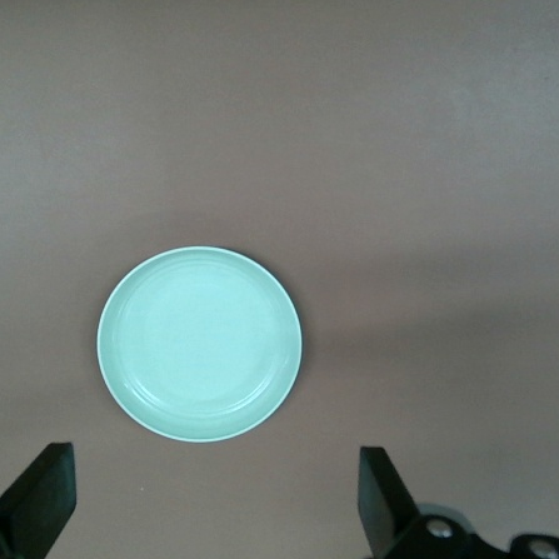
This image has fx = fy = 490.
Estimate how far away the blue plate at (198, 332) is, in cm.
48.0
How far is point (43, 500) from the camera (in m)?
0.127
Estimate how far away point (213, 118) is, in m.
0.460
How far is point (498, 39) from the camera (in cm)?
45.7
